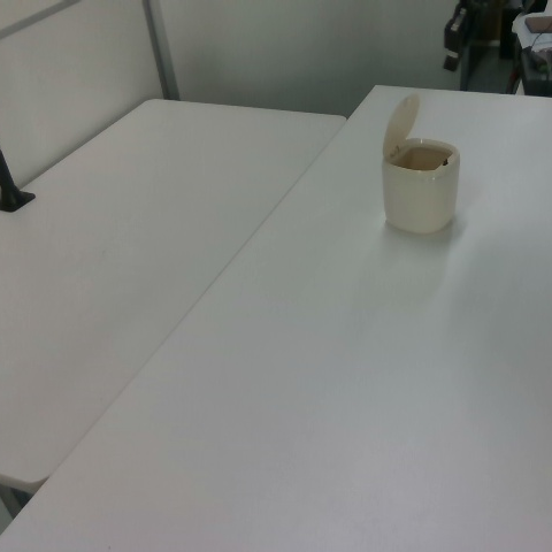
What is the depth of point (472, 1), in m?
1.023
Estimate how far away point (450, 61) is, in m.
1.119
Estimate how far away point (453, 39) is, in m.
1.058
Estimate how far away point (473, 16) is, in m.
1.053
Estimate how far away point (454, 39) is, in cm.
105.4
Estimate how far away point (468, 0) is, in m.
1.024
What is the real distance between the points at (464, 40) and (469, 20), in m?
0.037
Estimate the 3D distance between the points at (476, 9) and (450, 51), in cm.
7.3
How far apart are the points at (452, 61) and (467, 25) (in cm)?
6.8
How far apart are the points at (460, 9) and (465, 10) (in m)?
0.007
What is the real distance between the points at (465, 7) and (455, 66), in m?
0.111
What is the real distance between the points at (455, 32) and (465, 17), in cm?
2.6
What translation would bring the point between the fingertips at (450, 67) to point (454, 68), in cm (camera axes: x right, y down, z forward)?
0.6, 0.5, -1.0
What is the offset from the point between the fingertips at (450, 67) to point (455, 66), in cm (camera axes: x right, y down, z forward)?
0.7, 0.2, -1.3
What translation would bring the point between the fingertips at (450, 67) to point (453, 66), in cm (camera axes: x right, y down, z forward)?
0.3, 0.3, -1.7
